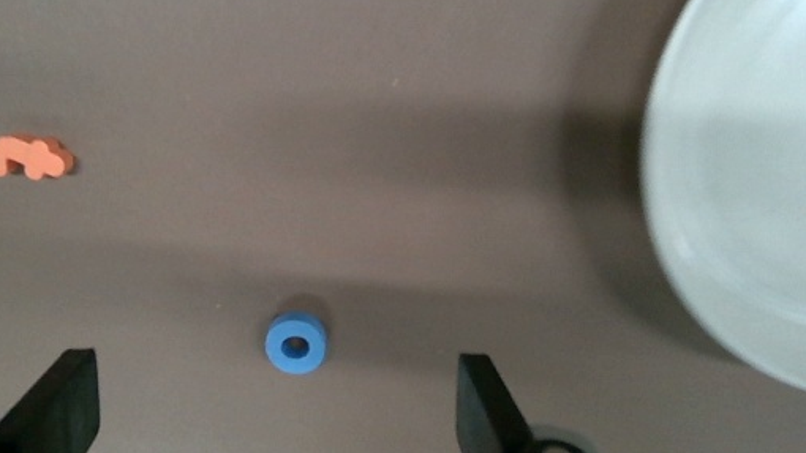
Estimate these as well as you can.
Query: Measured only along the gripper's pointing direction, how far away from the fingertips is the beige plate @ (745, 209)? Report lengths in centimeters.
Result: 5.7 cm
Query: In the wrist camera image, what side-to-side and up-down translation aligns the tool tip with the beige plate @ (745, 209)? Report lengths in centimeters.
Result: 16.4 cm to the right and 3.0 cm up
